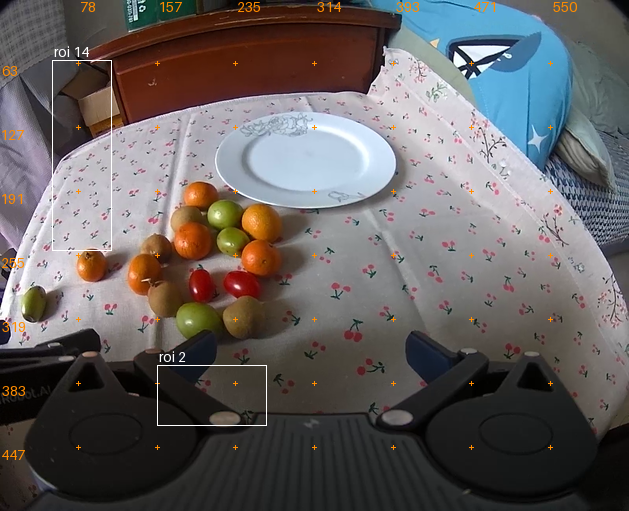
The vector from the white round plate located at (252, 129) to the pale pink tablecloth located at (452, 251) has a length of 28 centimeters.
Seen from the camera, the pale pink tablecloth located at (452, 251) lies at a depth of 24 centimeters.
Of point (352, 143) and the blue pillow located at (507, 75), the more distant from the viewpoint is point (352, 143).
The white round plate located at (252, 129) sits 34 centimeters from the camera.
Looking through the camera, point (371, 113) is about 41 centimeters away.
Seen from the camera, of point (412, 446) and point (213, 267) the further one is point (213, 267).
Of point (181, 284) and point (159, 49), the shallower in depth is point (181, 284).
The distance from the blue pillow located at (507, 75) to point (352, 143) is 21 centimeters.
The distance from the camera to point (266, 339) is 19 centimeters.
